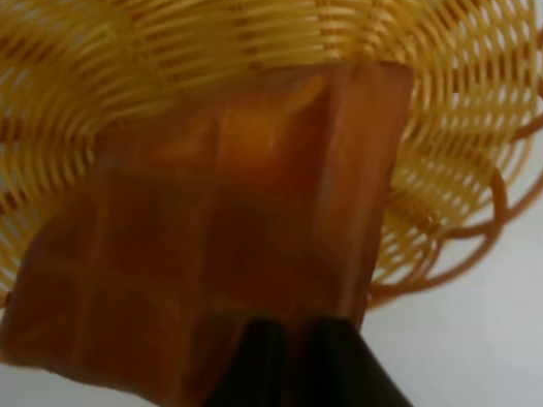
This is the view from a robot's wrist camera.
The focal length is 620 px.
Behind pixel (x=371, y=56), at a greater camera distance, sits pixel (x=535, y=293), by 28 millimetres.
A straight line from pixel (x=520, y=361) to pixel (x=542, y=397) would be 13 millimetres long.
Pixel (x=387, y=321) and pixel (x=482, y=351) are 30 millimetres apart.
